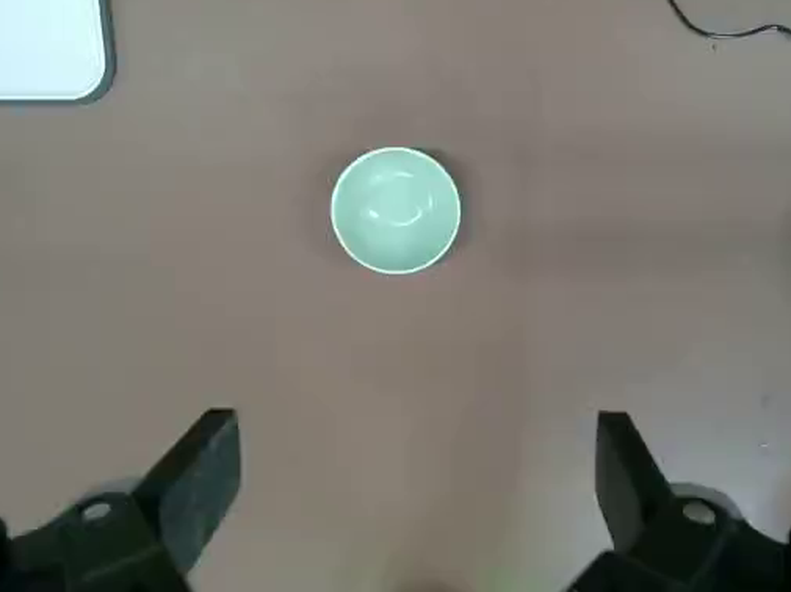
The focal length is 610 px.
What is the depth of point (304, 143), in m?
0.604
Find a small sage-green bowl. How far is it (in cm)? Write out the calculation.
Position in the image: (397, 209)
Endpoints: (331, 210), (461, 210)
Apparent size = 461 − 331 = 130 px
Actual size ≈ 12.3 cm
Depth = focal length × actual size ÷ apparent size = 610 × 12.3 ÷ 130 = 57.7 cm
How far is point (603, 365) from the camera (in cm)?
66.3
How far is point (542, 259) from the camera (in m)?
0.637
